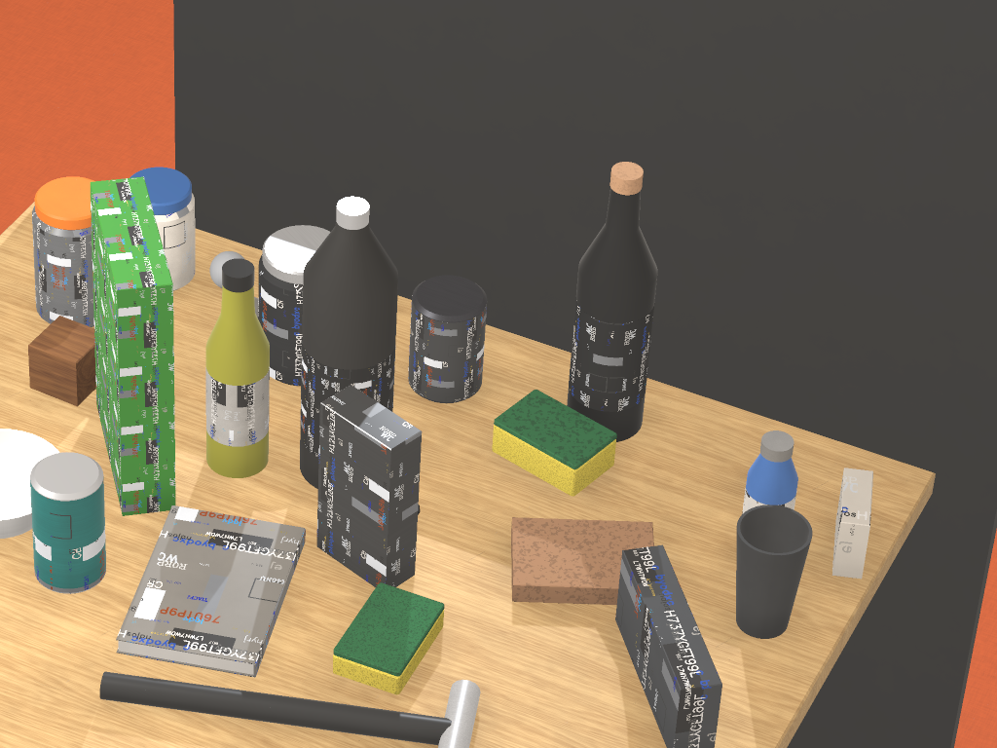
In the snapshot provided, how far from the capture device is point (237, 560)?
122.13 inches

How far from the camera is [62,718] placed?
2.955 metres

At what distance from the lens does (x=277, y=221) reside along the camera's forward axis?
12.665 ft

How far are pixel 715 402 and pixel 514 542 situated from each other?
1.046ft

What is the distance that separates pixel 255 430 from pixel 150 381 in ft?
0.504

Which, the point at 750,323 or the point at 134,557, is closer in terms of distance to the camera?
the point at 134,557

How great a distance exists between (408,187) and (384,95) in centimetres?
11.7

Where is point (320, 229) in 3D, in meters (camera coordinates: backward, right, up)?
(-3.298, -0.175, 0.143)

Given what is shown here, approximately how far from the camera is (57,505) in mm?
3008

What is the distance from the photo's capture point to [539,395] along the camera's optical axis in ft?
10.745

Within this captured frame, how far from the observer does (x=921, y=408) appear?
360.5 centimetres

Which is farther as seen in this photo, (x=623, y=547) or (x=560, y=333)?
(x=560, y=333)

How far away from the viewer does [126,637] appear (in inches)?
118.69

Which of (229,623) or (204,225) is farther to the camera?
(204,225)

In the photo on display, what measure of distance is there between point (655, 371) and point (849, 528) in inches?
25.96

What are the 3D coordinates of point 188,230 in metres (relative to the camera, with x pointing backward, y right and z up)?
(-3.401, -0.315, 0.146)

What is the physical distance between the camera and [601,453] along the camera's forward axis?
322.6cm
